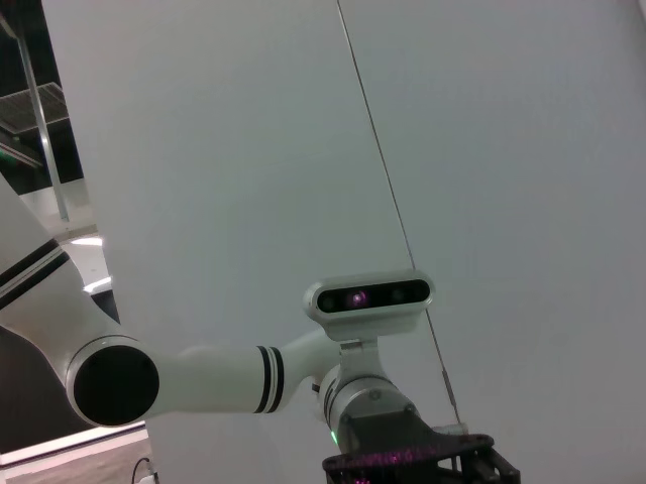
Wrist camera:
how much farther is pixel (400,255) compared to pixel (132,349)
about 35.6 centimeters

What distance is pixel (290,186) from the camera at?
about 80.4 centimeters

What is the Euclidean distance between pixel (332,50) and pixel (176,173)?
about 26.4 centimeters

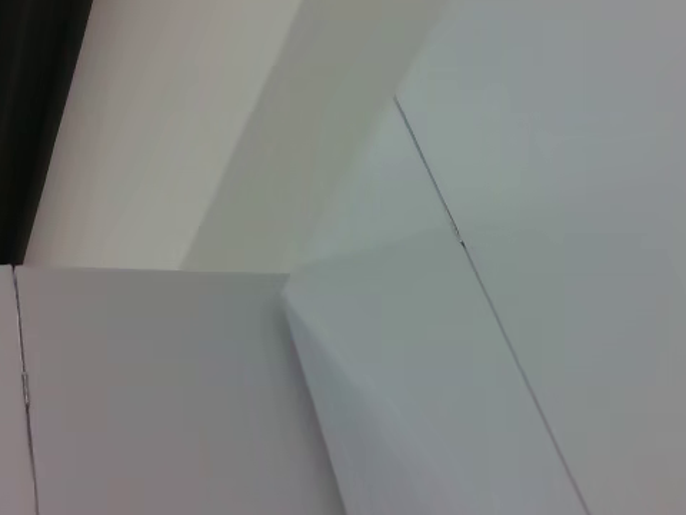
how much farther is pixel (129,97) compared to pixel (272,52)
about 66.0 centimeters

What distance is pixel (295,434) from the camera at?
about 116.4 centimeters

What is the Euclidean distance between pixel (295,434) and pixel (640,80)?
about 67.4 centimeters

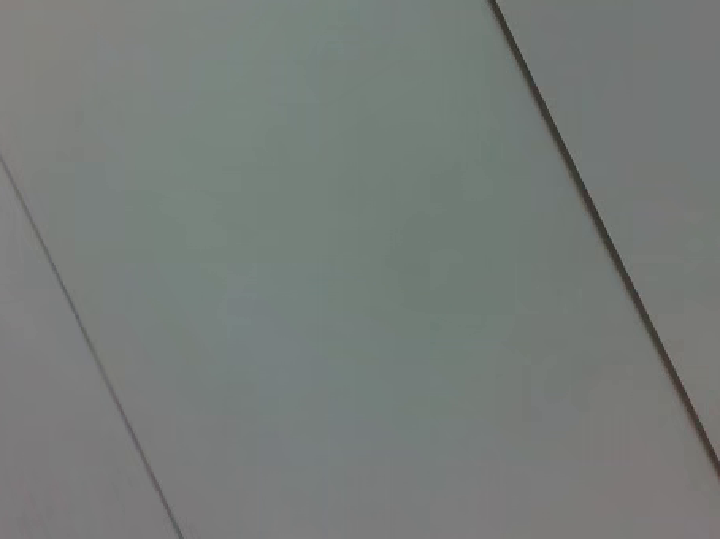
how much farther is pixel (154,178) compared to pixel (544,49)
about 14.5 centimeters

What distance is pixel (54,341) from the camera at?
about 74.4 centimeters

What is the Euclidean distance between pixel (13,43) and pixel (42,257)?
about 16.1 centimeters

